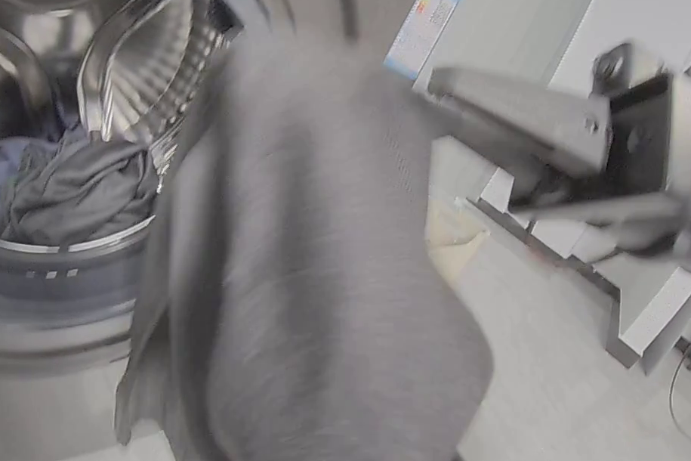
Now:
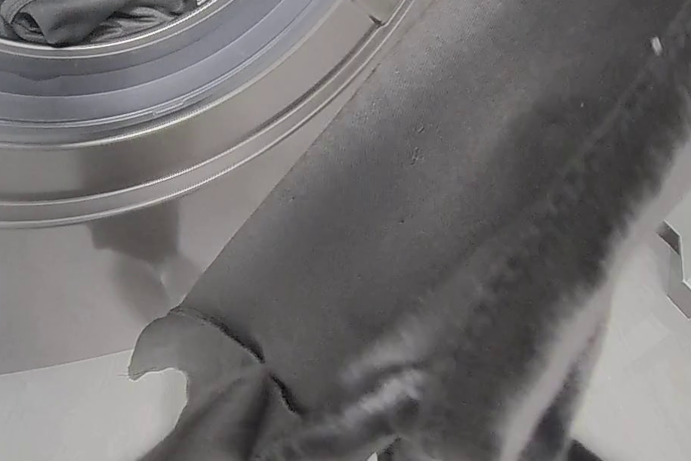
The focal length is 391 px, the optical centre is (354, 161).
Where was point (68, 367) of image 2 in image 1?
[68, 460]
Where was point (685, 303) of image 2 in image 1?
[623, 355]
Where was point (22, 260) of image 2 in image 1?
[46, 391]
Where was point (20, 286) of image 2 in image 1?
[42, 407]
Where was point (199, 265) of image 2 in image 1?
hidden
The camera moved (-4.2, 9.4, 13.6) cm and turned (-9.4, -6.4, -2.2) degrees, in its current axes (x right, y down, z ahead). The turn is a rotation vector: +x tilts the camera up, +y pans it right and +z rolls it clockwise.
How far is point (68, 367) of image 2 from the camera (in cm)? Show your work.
In image 1: (68, 460)
Lens distortion: too large to triangulate
Depth ≈ 32.7 cm
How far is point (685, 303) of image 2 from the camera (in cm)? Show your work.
In image 1: (623, 355)
Lens distortion: too large to triangulate
Depth ≈ 125.1 cm
